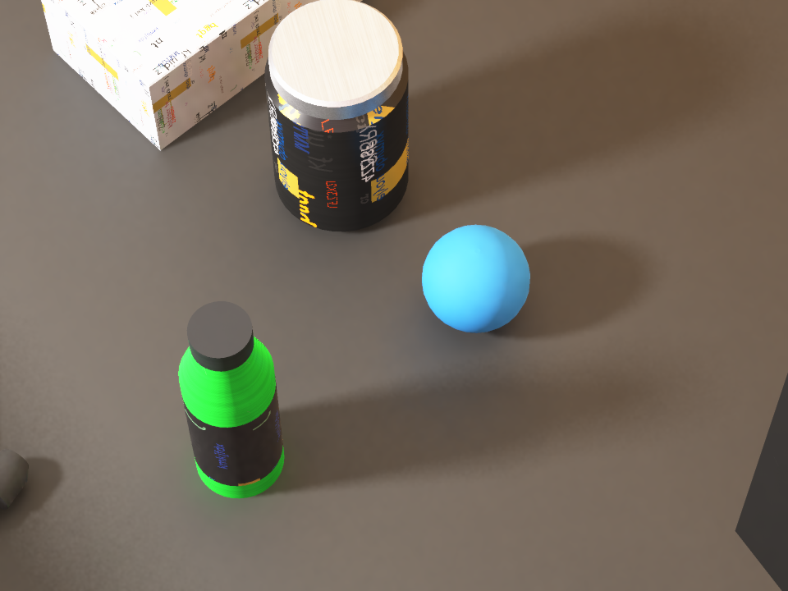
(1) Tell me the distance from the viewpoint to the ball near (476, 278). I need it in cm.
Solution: approx. 107.1 centimetres
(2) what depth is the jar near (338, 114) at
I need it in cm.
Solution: approx. 105.0 centimetres
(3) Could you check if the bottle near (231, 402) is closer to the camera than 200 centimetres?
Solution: yes
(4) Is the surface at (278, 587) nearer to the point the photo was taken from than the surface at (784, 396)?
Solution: no
